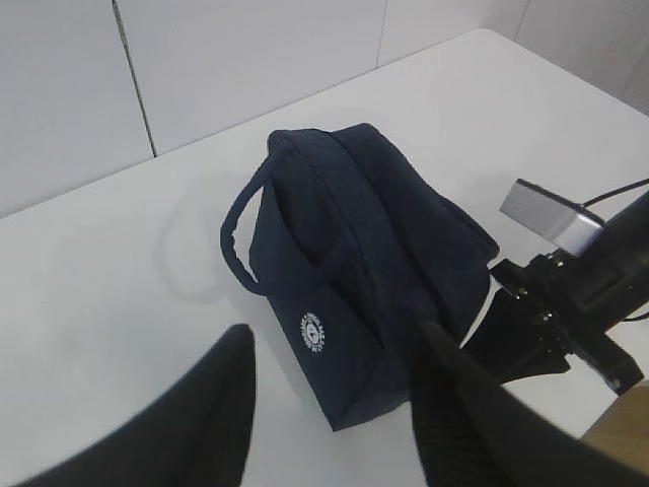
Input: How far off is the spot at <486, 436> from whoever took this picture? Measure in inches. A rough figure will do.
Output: 3 inches
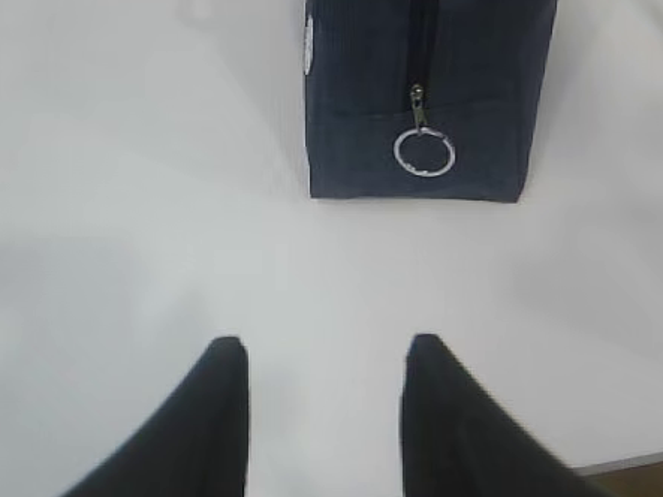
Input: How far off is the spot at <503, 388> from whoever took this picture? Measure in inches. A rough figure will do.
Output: 14 inches
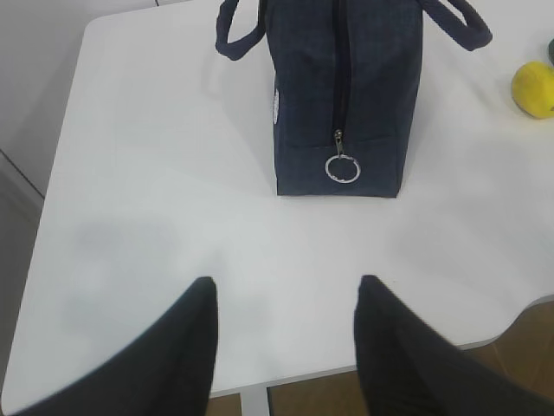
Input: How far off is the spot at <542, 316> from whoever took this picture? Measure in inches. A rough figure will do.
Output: 13 inches
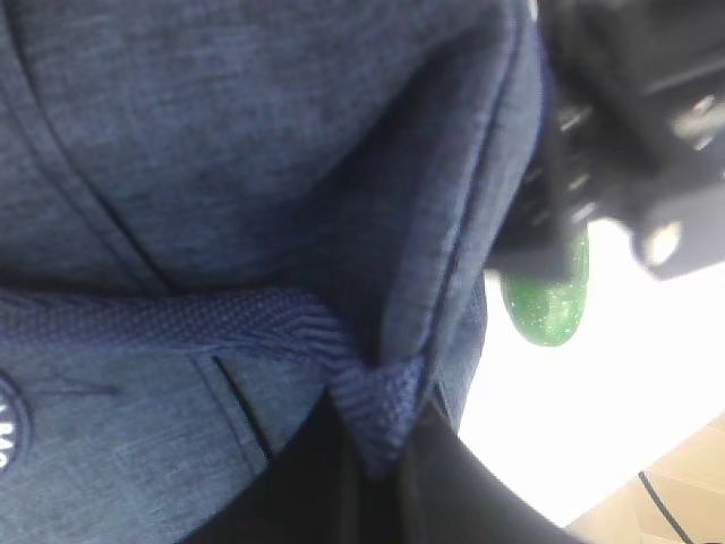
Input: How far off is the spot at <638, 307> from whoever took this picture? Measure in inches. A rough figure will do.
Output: 14 inches
